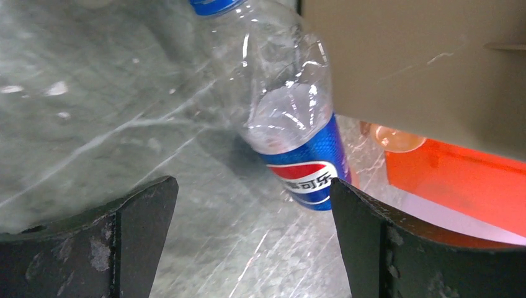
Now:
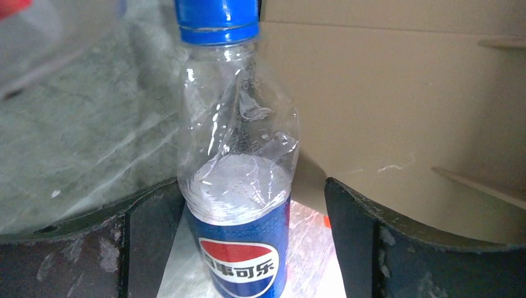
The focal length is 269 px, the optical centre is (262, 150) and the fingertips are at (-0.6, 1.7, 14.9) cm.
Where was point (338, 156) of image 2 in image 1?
[384, 60]
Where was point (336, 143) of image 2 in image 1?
[381, 48]
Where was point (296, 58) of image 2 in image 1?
out of view
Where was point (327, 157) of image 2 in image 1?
[373, 64]
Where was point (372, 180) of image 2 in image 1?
[423, 74]
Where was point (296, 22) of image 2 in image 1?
out of view
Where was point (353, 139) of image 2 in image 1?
[398, 40]
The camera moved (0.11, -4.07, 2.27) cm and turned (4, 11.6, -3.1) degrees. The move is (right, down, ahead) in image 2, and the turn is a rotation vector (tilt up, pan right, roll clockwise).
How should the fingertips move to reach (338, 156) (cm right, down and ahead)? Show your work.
Match in image 1: (384, 60)
Lens distortion: small
Without the rotation = (384, 60) rotated by (-4, -11.6, 3.1) degrees = (325, 90)
Shift in y = 90 - 156 = -66 px
Pixels from centre = 90 - 150 = -60 px
Depth = (focal length * move down - pixels from centre * move ahead) / shift = (269 * (-4.07) - (-60) * 2.27) / (-66) = (-1094.83 - (-136.2)) / (-66) = -958.63 / (-66) = 14.5 cm
Right of the camera = (x - centre x) * depth / focal length = (338 - 262) * 14.5 / 269 = 4.1 cm
Down from the camera = (y - centre y) * depth / focal length = (156 - 150) * 14.5 / 269 = 0.3 cm
Offset = (right, down, depth) - fingertips = (4.1, 0.3, 14.5) - (-0.6, 1.7, 14.9) = (4.7, -1.4, -0.4) cm
Would the fingertips close on that exact spot? maybe
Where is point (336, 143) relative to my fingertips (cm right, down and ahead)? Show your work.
Match in image 1: (381, 48)
Lens distortion: small
Without the rotation = (381, 48) rotated by (-4, -11.6, 3.1) degrees = (323, 79)
Shift in y = 79 - 143 = -64 px
Pixels from centre = 79 - 150 = -71 px
Depth = (focal length * move down - pixels from centre * move ahead) / shift = (269 * (-4.07) - (-71) * 2.27) / (-64) = (-1094.83 - (-161.17)) / (-64) = -933.66 / (-64) = 14.6 cm
Right of the camera = (x - centre x) * depth / focal length = (336 - 262) * 14.6 / 269 = 4.0 cm
Down from the camera = (y - centre y) * depth / focal length = (143 - 150) * 14.6 / 269 = -0.4 cm
Offset = (right, down, depth) - fingertips = (4.0, -0.4, 14.6) - (-0.6, 1.7, 14.9) = (4.6, -2.1, -0.3) cm
Would the fingertips close on that exact spot? maybe
